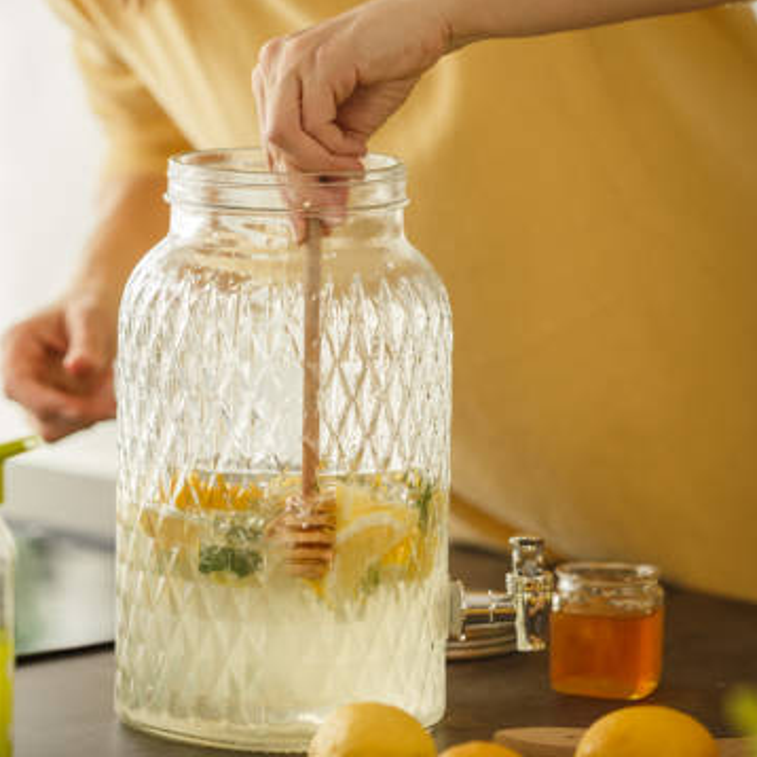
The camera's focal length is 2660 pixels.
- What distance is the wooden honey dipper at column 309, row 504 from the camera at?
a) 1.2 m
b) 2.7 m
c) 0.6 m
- a
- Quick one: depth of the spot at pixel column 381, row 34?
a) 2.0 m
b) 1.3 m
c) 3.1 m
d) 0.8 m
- b
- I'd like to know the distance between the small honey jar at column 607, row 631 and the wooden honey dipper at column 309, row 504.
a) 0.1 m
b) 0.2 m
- b
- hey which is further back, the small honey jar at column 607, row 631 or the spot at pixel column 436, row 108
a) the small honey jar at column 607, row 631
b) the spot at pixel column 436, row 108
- b
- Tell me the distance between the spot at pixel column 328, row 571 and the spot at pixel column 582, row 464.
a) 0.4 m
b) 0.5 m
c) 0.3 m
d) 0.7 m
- b
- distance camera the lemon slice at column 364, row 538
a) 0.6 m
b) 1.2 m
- b
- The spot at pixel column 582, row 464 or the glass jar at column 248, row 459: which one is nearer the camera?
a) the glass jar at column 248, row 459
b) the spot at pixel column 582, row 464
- a
